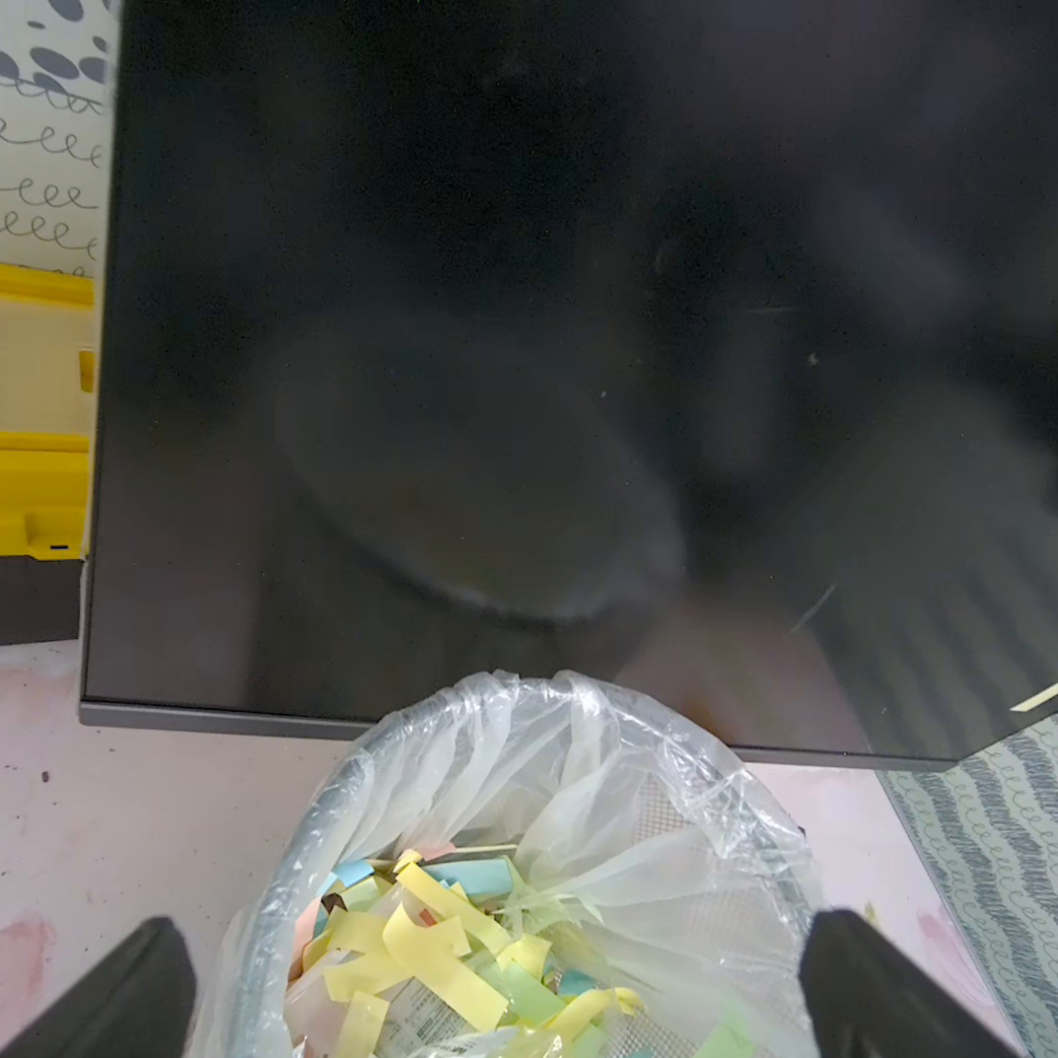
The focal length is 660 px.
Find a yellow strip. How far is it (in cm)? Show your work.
Pixel: (416, 947)
Edge pixels: (387, 923), (499, 1019)
Apparent span = √((499 − 387)² + (1019 − 923)²) = 148 px
Physical span ≈ 7.1 cm
Depth = focal length × physical span ÷ apparent span = 660 × 7.1 ÷ 148 = 31.7 cm
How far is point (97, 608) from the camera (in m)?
0.22
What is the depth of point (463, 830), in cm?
37.7
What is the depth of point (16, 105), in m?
0.36
